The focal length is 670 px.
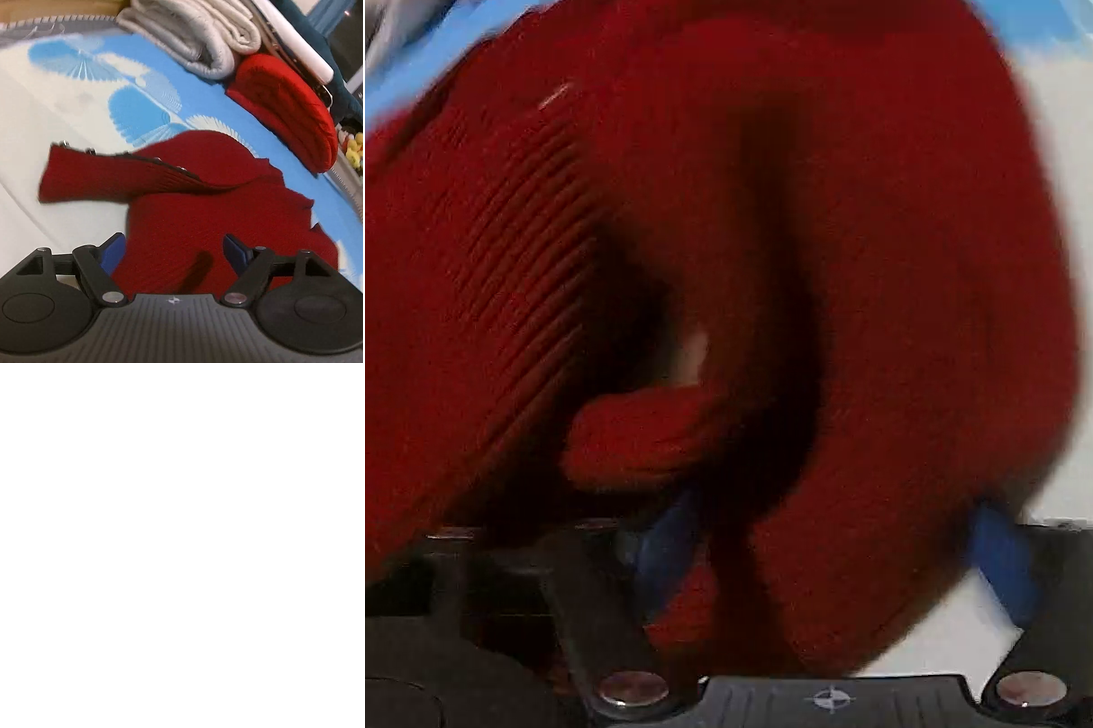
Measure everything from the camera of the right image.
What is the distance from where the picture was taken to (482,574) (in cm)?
8.7

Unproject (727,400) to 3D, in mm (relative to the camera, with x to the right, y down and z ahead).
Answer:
(0, 7, 127)

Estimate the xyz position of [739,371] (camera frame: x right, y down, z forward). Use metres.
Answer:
(0.002, 0.001, 0.127)

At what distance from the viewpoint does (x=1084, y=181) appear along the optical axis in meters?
0.203

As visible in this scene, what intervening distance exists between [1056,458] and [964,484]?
51mm

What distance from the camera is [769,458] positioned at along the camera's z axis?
132 millimetres

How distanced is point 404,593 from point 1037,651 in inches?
3.16

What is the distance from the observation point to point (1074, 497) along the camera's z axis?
0.154 meters

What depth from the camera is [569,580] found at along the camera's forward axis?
0.084 metres

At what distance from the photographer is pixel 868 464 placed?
0.128 meters

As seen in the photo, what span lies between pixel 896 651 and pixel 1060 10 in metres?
0.286

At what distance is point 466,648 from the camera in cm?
6.5

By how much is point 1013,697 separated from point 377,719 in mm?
61

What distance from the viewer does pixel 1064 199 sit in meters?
0.203

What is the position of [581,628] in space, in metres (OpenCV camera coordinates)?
(-0.018, 0.030, 0.072)

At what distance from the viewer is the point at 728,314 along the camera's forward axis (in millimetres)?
128
